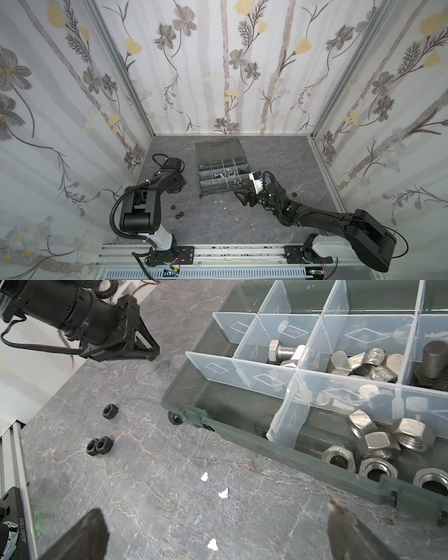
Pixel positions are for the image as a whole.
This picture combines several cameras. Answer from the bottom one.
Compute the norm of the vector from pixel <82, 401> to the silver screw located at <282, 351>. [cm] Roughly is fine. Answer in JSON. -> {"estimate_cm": 40}
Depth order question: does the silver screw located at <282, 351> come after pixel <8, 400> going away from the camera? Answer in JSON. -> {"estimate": false}
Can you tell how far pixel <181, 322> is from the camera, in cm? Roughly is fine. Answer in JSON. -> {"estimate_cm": 46}
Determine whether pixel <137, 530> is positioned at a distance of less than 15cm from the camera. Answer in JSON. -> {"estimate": false}
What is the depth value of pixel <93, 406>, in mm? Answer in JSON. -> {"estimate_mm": 463}
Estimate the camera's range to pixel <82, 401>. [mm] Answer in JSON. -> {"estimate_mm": 493}
